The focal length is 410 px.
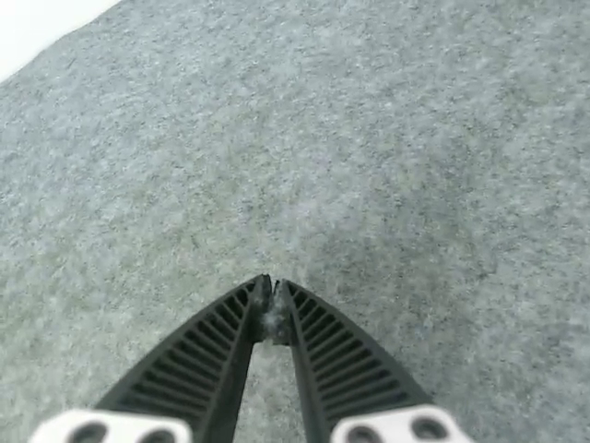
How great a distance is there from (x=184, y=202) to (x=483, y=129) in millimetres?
168

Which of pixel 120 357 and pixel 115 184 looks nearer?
pixel 120 357

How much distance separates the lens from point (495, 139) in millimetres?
212

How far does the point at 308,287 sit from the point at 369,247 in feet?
0.115

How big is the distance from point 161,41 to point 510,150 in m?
0.257

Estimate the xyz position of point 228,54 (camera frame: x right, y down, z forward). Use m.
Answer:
(-0.053, -0.118, 0.292)

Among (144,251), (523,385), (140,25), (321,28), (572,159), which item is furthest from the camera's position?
(140,25)

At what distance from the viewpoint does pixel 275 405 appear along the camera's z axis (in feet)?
0.585

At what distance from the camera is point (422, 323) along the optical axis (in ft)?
0.590

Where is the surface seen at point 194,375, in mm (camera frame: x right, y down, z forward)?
(-24, 34, 92)

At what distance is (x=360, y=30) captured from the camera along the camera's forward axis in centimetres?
27.1

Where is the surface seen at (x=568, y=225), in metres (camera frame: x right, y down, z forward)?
(0.117, 0.001, 0.184)

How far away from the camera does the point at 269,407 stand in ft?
0.585

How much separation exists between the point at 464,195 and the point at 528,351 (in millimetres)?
75

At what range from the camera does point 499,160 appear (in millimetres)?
206

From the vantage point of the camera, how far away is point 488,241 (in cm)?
19.0

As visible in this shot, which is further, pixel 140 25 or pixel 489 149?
pixel 140 25

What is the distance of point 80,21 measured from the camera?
1.159ft

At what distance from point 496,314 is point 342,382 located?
0.362ft

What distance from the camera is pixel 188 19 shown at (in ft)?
1.052

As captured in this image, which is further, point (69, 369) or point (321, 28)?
point (321, 28)

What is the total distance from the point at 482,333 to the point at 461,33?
179 millimetres

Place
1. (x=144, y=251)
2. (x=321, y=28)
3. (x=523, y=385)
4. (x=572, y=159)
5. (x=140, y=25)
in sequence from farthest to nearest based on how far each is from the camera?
(x=140, y=25) → (x=321, y=28) → (x=144, y=251) → (x=572, y=159) → (x=523, y=385)
